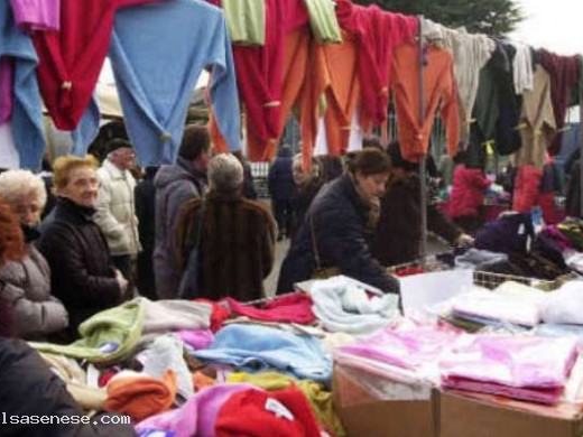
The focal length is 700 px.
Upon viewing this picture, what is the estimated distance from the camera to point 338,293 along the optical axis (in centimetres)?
294

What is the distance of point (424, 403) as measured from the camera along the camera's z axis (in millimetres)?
1791

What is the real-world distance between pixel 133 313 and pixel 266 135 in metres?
1.03

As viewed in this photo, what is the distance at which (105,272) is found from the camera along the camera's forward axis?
371cm

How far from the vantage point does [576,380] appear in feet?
5.75

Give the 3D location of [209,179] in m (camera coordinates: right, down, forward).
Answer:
(-0.50, -0.23, 4.24)

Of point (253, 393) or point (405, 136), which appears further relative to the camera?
point (405, 136)

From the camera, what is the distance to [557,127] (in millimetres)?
5453

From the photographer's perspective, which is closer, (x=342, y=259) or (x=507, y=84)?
(x=342, y=259)

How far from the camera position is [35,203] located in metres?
3.31

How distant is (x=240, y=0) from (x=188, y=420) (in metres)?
1.81

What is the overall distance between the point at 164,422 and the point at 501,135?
12.9 ft

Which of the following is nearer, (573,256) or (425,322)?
(425,322)

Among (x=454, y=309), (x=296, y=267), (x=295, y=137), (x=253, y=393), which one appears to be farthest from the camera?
(x=295, y=137)

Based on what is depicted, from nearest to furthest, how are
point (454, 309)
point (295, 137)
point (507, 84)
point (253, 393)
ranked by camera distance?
point (253, 393) → point (454, 309) → point (507, 84) → point (295, 137)

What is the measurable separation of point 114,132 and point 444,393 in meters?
7.32

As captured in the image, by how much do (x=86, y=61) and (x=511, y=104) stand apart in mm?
3365

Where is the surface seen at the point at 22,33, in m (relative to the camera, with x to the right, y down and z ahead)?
(-0.80, -0.55, 2.09)

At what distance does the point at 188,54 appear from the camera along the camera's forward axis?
2.64 meters

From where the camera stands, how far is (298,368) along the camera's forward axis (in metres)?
2.17

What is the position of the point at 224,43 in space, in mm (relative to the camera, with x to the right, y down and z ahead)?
(-255, -671, 2694)

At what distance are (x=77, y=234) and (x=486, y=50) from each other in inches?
106

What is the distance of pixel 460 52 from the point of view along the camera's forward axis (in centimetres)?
425
